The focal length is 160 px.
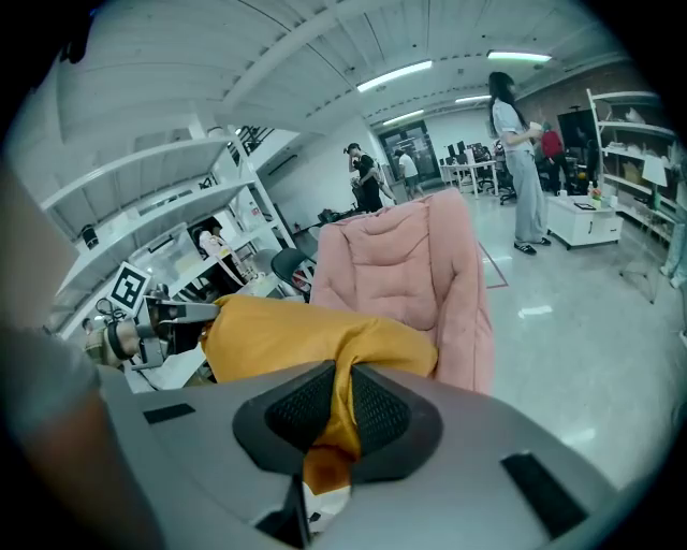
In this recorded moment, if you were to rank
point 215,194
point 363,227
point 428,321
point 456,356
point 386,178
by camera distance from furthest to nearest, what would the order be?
point 386,178
point 215,194
point 363,227
point 428,321
point 456,356

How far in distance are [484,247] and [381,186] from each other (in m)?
1.906

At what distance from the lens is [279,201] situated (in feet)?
15.740

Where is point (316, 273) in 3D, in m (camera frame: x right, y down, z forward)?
(-0.125, -0.031, 0.732)

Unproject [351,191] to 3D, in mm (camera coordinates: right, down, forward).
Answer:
(231, -2498, 4237)

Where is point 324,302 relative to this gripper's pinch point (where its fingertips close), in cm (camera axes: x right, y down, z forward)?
(-7.1, 4.1, 56.8)

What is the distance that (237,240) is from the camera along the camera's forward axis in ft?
3.340

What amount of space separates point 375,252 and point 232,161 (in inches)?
71.05

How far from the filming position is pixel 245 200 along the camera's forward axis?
1.357 meters

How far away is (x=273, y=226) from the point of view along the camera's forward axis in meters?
1.294

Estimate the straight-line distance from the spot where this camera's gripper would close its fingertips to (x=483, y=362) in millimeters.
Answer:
365

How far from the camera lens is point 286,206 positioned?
192.08 inches

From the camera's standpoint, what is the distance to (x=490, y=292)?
0.986 meters

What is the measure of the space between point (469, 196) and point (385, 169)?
7.400 ft

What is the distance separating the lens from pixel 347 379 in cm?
10.1

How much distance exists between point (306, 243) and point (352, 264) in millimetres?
4693

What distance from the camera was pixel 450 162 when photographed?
3554 millimetres

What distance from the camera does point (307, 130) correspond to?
2818 mm

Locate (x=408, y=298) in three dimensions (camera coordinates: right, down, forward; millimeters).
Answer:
(265, 73, 631)

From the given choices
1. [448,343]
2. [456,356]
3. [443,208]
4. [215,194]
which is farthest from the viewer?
[215,194]

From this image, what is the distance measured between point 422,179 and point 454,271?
6453 mm

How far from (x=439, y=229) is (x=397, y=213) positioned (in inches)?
6.95

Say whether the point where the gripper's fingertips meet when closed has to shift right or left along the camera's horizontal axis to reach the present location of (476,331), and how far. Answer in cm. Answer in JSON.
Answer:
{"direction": "right", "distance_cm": 33.0}

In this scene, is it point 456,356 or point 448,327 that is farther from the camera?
point 448,327

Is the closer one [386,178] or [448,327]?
[448,327]

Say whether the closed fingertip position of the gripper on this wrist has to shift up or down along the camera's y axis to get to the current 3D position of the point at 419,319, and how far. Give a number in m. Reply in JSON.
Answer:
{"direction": "down", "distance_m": 0.100}
